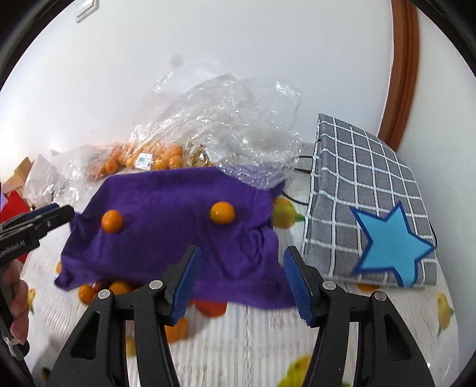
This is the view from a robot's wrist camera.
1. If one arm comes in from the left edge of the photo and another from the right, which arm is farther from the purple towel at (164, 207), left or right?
right
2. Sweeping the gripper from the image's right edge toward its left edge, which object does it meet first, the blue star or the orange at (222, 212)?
the blue star
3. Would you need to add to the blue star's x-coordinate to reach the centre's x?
no
